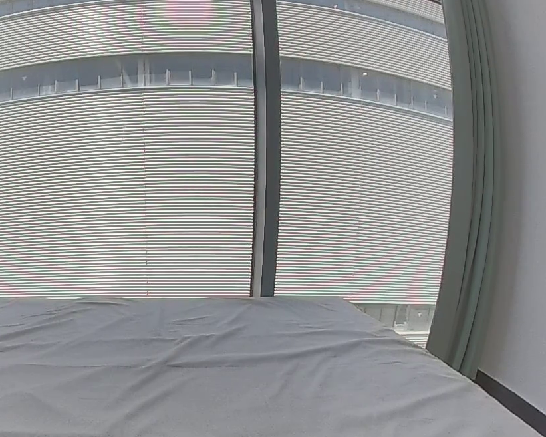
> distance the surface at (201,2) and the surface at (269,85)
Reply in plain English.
The 3D distance between the surface at (201,2) and the surface at (269,85) comes to 53.7 cm.
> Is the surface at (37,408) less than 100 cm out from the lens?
Yes.
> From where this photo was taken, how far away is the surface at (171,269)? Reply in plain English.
Relative to the camera, the surface at (171,269) sits at a depth of 149.6 cm.
